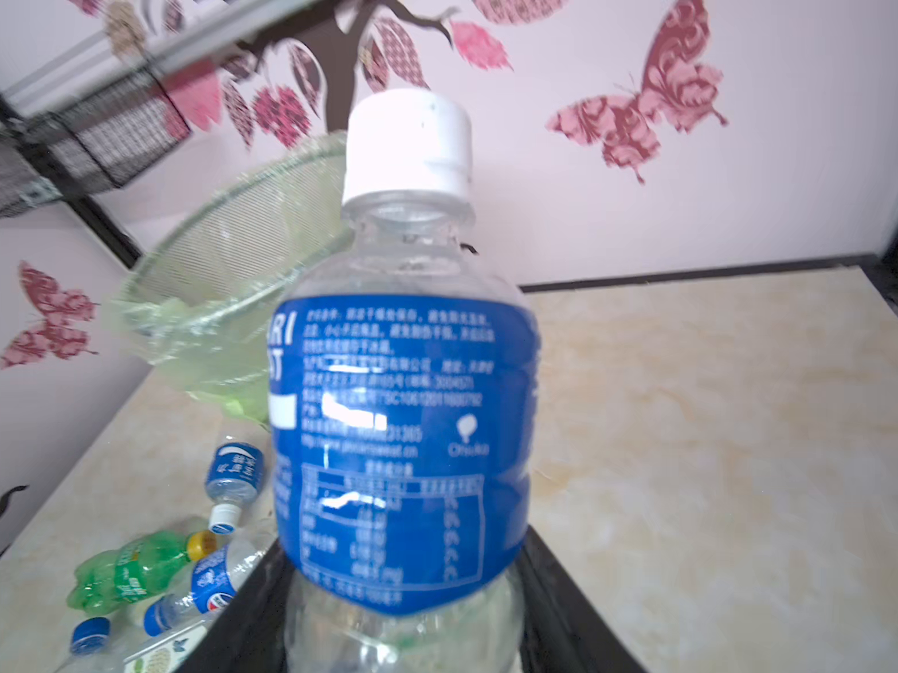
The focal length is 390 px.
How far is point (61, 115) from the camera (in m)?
0.590
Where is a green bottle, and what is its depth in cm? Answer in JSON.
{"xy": [126, 574], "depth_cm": 41.7}
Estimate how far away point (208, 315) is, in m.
0.250
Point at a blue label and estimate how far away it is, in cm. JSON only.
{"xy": [405, 378], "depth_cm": 6.2}
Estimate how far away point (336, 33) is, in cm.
46.1
